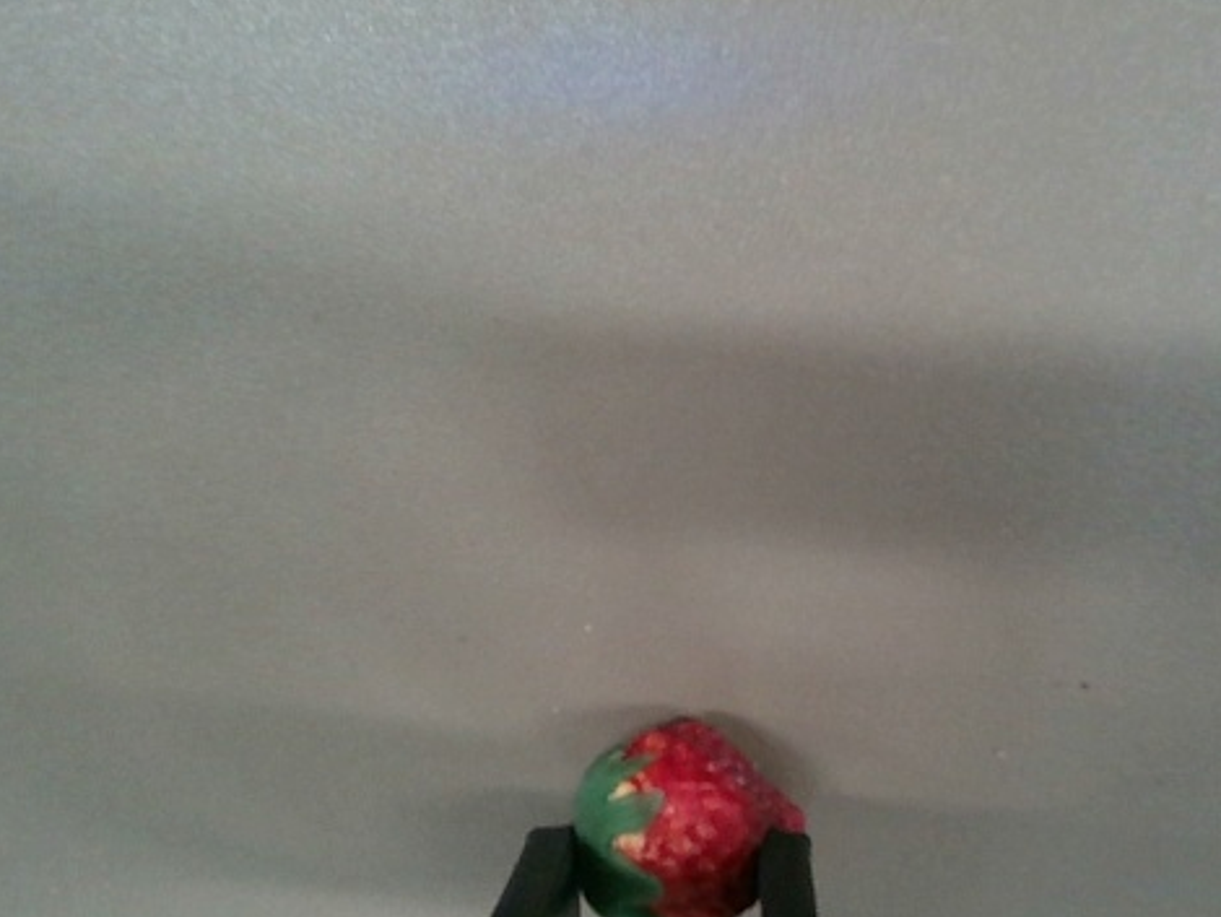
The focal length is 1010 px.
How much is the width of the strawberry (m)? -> It's about 0.033m across.
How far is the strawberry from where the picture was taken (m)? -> The camera is 0.153m from the strawberry.
